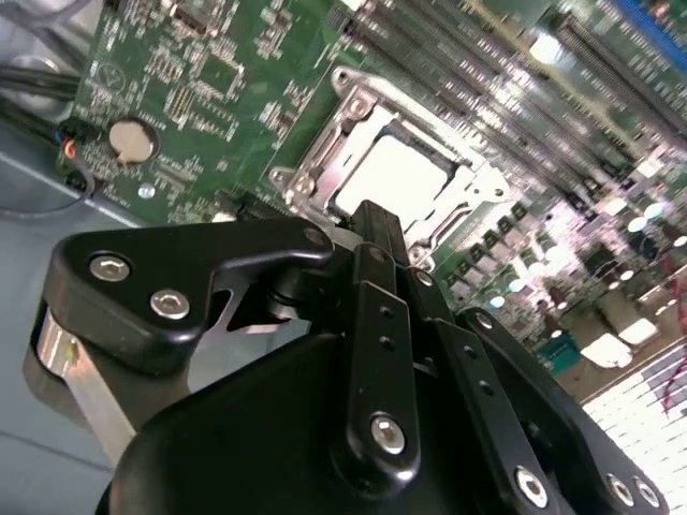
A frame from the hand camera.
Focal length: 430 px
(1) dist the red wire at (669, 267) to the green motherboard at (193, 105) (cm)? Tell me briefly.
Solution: Just about 25.2 cm.
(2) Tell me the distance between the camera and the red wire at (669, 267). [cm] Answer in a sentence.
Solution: I'd say 22.1 cm.
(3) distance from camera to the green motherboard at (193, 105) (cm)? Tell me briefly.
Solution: Roughly 19.3 cm.
